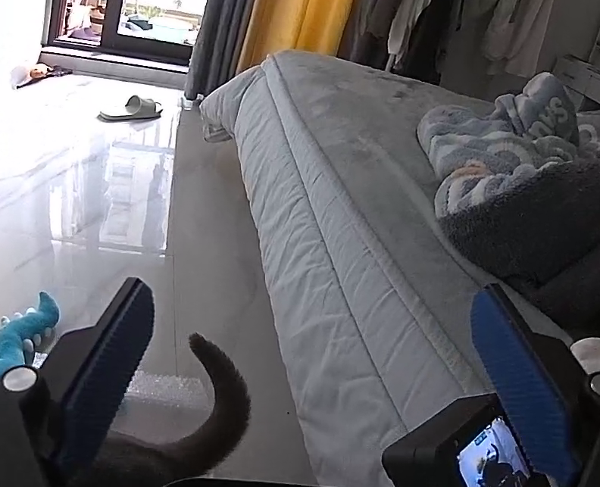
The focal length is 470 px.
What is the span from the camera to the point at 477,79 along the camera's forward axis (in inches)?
83.40

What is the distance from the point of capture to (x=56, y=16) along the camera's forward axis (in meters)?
1.803

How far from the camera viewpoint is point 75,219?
106.2cm

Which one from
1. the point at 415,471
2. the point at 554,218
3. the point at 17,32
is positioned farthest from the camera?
the point at 17,32

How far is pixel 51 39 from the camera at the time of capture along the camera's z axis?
1859 millimetres

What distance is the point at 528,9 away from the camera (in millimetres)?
1800

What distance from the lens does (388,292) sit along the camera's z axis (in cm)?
47.1

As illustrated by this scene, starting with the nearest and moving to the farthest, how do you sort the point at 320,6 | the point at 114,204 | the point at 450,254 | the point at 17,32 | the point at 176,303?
the point at 450,254
the point at 176,303
the point at 114,204
the point at 17,32
the point at 320,6

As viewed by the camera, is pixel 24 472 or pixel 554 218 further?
pixel 554 218

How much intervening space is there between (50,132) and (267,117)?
2.809ft

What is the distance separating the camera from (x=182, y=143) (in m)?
1.553

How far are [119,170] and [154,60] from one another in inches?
37.33

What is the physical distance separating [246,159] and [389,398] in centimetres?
70.8

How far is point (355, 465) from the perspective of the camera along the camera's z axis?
42.6 centimetres

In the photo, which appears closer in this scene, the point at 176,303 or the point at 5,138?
the point at 176,303

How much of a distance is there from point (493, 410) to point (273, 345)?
0.728m

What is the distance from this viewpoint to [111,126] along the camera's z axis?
151.2 centimetres

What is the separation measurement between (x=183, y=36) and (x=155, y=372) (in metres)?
1.806

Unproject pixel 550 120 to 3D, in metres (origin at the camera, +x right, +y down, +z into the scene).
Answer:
(0.473, -0.217, 0.766)

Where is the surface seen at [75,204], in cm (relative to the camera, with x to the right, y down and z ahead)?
(-58.0, -8.3, 110.5)

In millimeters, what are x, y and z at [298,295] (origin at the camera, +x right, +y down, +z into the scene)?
(-3, 69, 617)

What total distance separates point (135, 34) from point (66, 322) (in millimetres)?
1685
